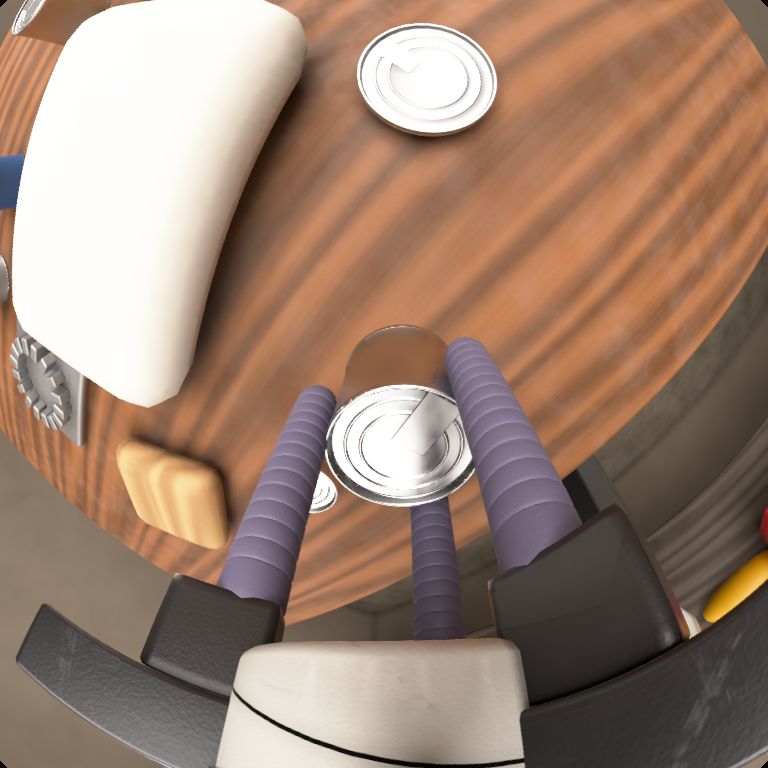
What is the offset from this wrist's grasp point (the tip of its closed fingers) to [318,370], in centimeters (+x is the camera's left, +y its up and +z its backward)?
(5.9, 2.1, -11.0)

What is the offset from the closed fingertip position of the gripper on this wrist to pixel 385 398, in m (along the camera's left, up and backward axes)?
(0.008, 0.006, 0.034)

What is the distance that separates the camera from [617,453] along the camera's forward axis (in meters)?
1.313

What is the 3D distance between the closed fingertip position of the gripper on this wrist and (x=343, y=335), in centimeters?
11.3

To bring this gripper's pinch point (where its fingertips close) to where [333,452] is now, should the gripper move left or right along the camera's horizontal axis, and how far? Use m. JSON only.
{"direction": "left", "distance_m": 0.027}

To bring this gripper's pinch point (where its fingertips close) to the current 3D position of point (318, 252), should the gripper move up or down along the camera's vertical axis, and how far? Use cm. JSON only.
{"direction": "up", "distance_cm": 10.1}

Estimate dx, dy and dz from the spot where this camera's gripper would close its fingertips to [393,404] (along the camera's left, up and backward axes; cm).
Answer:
(0.5, 0.4, 3.3)

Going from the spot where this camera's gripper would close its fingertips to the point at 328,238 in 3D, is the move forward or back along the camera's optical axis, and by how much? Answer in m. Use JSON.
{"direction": "forward", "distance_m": 0.061}

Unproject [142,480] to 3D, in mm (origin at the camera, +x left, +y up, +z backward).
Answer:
(258, -103, -268)

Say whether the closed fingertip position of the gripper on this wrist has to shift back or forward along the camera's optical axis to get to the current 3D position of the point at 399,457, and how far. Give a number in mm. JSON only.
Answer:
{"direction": "back", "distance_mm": 22}

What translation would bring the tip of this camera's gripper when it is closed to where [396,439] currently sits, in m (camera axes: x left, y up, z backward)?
(0.004, -0.009, 0.028)

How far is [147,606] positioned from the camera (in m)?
1.198

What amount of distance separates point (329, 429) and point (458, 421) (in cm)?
4.4

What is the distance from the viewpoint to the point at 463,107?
0.145 meters

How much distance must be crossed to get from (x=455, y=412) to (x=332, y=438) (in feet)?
0.147

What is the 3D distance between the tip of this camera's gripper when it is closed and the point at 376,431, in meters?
0.030

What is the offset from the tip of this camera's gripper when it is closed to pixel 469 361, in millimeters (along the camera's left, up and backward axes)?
(-19, 18, 41)

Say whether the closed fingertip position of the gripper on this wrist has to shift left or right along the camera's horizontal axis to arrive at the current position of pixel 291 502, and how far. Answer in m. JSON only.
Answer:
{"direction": "left", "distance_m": 0.032}

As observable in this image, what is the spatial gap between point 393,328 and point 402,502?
0.255ft

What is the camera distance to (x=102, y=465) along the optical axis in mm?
333
